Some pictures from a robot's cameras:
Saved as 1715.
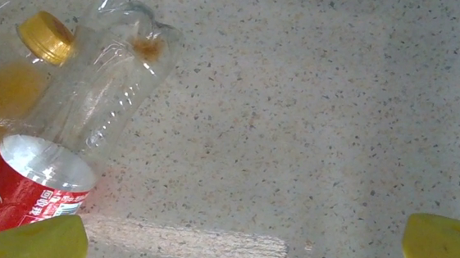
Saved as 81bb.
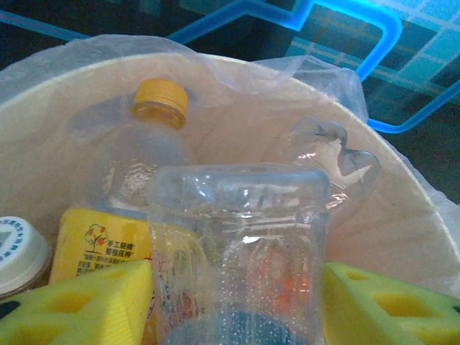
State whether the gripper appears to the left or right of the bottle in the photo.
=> right
